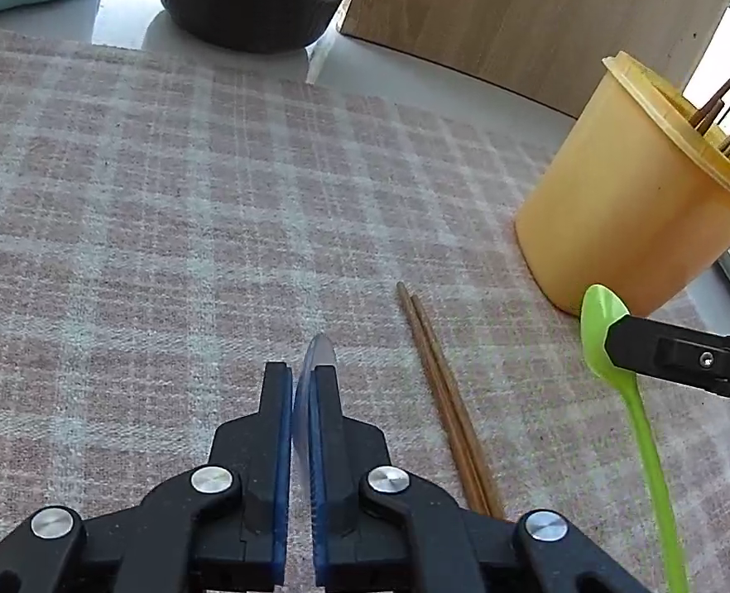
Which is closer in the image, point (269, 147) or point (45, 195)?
point (45, 195)

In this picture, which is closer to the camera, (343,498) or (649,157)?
(343,498)

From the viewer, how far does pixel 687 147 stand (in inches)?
8.24

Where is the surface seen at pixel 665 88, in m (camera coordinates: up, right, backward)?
(0.139, 0.219, -0.296)

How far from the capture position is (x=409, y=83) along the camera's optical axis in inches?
17.25

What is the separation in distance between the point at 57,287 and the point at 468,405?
185 mm

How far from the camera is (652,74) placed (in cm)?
28.3

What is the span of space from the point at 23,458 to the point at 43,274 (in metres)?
0.077

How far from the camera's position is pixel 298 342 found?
0.694 ft

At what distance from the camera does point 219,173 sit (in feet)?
0.828

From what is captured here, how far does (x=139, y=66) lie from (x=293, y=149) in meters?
0.119

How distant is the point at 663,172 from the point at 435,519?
232mm

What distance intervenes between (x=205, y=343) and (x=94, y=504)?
77 millimetres

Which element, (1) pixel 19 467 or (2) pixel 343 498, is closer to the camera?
(2) pixel 343 498

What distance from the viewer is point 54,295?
171mm

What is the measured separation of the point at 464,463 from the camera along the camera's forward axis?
8.13 inches

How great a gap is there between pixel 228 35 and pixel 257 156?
136mm

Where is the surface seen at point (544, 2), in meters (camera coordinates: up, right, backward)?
(0.321, 0.214, -0.481)

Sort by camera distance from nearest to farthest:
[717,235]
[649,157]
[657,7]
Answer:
[649,157]
[717,235]
[657,7]

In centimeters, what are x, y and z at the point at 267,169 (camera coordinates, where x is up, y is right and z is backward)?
(7.0, -5.3, -27.1)

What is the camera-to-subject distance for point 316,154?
29.9 centimetres

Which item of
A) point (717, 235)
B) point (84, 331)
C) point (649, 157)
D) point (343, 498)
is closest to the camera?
point (343, 498)

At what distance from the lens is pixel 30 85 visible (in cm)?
22.9
